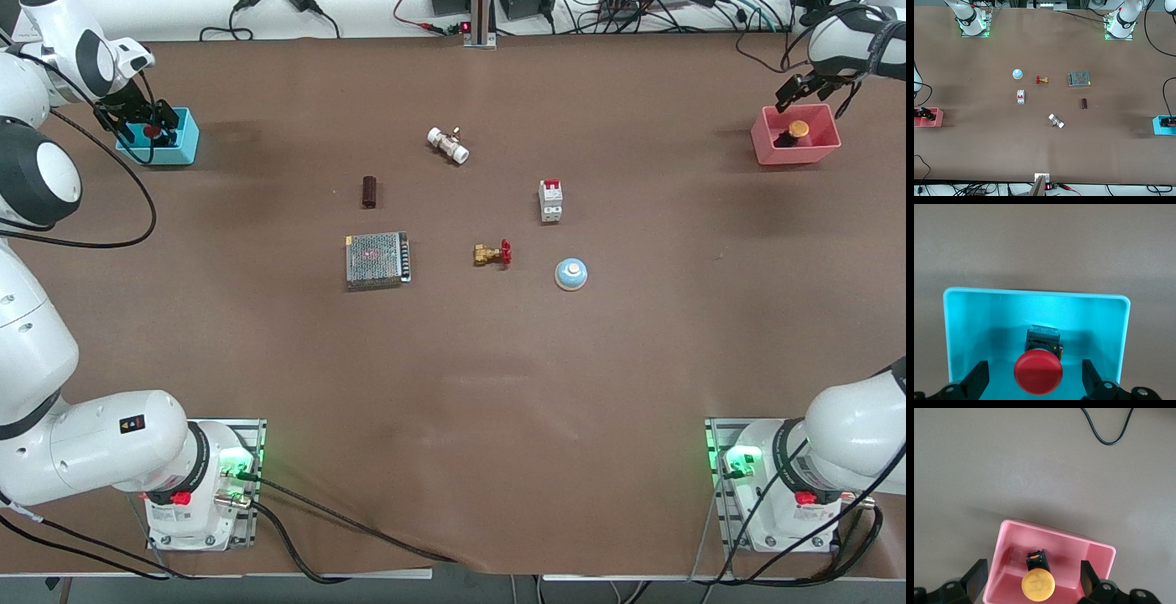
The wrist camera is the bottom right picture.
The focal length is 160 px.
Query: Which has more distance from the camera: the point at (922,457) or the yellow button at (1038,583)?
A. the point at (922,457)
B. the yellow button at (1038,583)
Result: A.
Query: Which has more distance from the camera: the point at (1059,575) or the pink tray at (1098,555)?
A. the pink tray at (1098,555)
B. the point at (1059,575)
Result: B.
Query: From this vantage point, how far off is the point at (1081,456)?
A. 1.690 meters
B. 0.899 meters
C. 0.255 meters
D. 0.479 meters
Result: C.
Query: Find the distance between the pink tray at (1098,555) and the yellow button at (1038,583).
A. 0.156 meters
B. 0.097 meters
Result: B.
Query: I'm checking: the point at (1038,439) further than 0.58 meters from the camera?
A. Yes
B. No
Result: B.
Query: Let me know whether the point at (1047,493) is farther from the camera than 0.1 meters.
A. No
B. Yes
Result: B.
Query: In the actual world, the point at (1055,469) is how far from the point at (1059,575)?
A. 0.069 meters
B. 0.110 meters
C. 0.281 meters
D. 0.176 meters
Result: D.
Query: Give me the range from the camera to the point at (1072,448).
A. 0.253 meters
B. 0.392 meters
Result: A.
